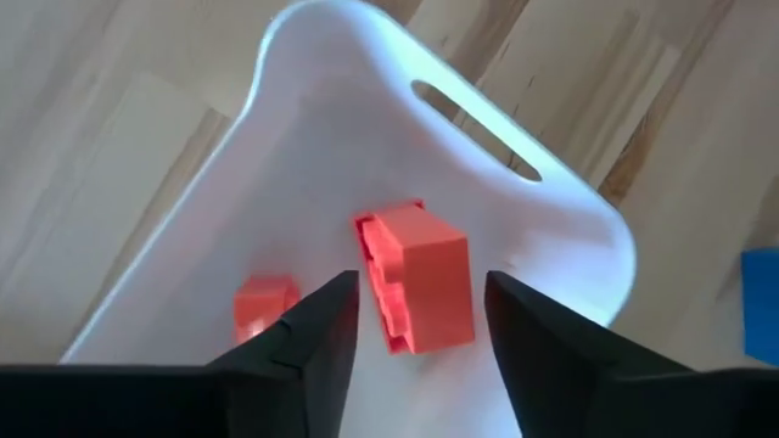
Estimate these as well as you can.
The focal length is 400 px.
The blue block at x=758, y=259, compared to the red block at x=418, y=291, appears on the right side in the image.
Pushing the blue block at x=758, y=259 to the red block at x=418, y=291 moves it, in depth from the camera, closer
